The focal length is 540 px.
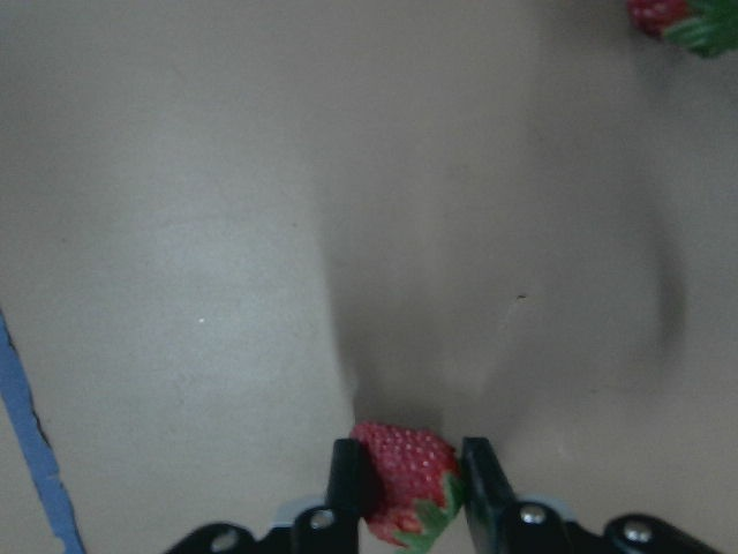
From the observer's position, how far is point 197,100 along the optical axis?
0.442ft

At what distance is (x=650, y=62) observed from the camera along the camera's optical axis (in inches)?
5.11

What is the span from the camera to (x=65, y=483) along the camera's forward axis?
6.62 inches

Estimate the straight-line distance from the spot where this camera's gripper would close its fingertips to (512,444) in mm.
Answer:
32

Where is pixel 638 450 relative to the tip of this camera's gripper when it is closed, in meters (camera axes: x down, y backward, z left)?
(-0.006, 0.000, -0.068)

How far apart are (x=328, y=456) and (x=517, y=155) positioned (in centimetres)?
10.3

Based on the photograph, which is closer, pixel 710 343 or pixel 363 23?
pixel 363 23

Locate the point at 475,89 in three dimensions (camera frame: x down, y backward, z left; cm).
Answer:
(-4.7, -13.2, -2.6)

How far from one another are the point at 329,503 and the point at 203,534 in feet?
0.092

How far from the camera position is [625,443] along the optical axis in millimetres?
160

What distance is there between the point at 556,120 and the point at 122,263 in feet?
0.397

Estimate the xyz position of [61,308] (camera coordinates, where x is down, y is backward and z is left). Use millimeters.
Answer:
(8, -151, 88)

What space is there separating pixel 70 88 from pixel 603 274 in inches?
5.78

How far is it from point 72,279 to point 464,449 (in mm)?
121

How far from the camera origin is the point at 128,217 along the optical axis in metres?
0.144

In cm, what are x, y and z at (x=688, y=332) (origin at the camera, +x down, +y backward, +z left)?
(1.5, -15.0, -8.9)

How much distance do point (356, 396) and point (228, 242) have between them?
5.8 centimetres

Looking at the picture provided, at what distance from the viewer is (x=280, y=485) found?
16.8cm

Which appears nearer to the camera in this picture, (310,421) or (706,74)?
(706,74)

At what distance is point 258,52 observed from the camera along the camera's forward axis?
0.430 feet

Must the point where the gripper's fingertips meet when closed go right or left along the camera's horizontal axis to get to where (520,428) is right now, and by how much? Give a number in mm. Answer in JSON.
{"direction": "right", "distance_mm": 33}

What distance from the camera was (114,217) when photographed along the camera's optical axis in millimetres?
144

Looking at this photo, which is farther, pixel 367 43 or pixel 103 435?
pixel 103 435

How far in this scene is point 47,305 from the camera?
0.151 m
